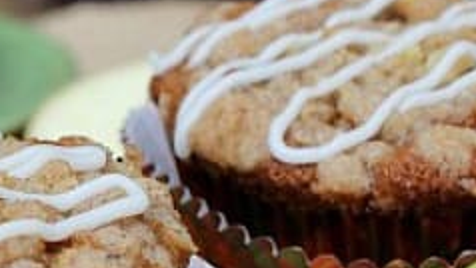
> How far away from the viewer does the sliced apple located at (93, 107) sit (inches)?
18.6 in
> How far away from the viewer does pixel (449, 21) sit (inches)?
15.0 in
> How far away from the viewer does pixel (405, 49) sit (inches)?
14.9 in
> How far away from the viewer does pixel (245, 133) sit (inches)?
14.8 in
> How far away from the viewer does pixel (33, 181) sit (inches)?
13.5 in
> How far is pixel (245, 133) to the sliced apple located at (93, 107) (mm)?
98 mm
